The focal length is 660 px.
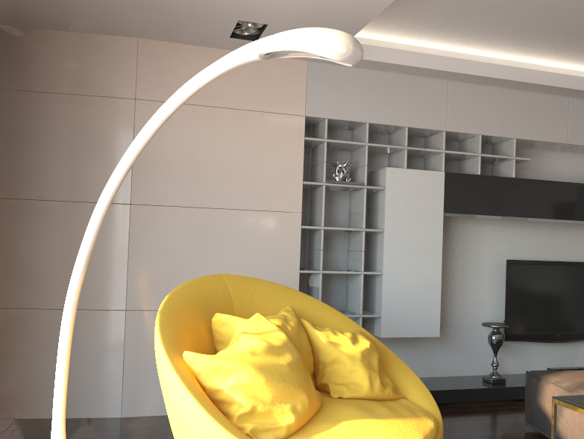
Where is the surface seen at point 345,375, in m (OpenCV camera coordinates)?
(0.25, 0.74, 3.09)

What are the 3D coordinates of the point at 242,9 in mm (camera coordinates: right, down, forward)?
(-274, -1203, 3838)

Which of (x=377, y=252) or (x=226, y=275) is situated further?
(x=377, y=252)

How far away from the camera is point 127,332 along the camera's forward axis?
14.6 feet

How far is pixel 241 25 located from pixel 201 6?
1.44 ft

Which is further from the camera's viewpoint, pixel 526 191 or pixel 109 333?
pixel 526 191

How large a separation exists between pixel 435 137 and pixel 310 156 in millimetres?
1013

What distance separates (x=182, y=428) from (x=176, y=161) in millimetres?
2451

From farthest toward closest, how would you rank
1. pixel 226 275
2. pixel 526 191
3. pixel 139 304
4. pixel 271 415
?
pixel 526 191, pixel 139 304, pixel 226 275, pixel 271 415

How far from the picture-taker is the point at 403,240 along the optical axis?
4.92m

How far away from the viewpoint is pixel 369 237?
5.19 meters

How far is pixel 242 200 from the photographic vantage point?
4.64m

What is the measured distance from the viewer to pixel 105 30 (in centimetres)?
440

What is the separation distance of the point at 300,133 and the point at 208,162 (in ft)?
2.27

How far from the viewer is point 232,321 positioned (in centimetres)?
297

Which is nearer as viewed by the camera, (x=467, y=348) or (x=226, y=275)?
(x=226, y=275)

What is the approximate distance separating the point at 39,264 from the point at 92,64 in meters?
1.34

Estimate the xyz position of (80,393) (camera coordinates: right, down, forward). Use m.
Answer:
(-1.36, 1.12, 4.39)

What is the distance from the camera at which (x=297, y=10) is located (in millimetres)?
3781

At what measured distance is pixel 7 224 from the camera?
4.41m

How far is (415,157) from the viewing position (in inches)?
211

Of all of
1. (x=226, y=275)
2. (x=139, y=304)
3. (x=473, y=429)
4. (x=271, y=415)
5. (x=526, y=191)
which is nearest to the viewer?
(x=271, y=415)

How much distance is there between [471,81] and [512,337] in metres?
2.16
